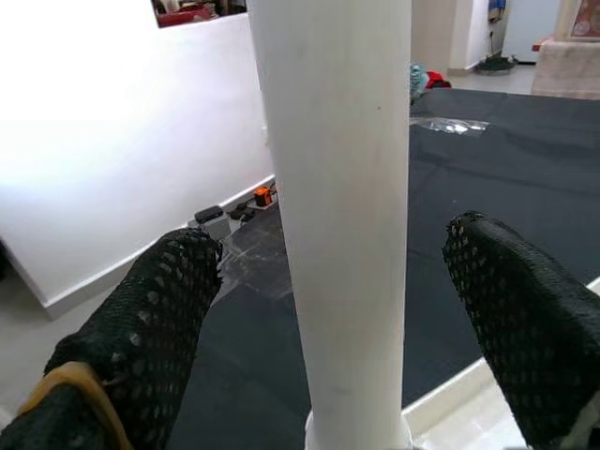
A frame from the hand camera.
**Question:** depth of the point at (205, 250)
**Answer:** Depth: 89 mm.

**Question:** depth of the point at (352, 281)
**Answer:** Depth: 91 mm.

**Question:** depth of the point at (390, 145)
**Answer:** Depth: 78 mm.

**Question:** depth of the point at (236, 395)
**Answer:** Depth: 258 mm.

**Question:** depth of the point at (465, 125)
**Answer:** Depth: 589 mm.

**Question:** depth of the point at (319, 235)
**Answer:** Depth: 88 mm.

